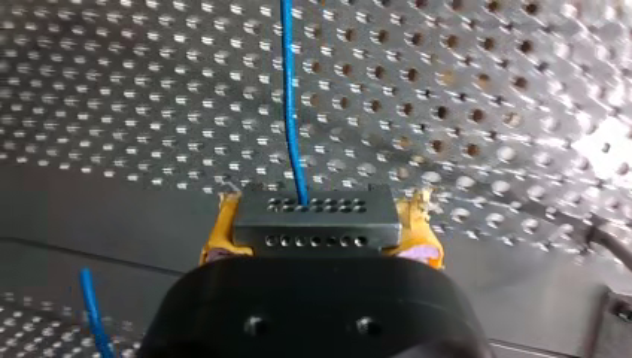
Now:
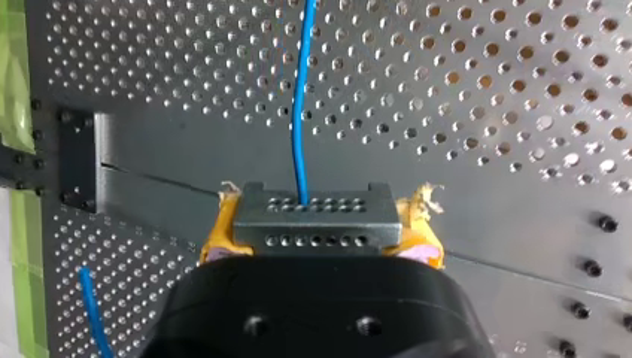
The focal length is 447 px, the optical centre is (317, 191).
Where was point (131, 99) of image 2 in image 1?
out of view
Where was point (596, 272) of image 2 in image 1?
hidden
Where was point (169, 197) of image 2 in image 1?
out of view
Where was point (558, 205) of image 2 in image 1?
hidden
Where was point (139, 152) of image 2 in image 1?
out of view
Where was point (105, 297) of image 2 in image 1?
out of view
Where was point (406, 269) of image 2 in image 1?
on the gripper
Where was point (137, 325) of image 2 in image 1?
out of view
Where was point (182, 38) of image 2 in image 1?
out of view
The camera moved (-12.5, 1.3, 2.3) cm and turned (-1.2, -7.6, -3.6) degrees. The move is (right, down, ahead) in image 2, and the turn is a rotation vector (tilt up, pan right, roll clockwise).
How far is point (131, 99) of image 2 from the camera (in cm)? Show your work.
Match in image 1: out of view, so can't triangulate
Depth by eye ≈ 40.3 cm
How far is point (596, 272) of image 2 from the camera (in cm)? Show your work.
Match in image 1: hidden, so can't triangulate
Depth by eye ≈ 28.2 cm
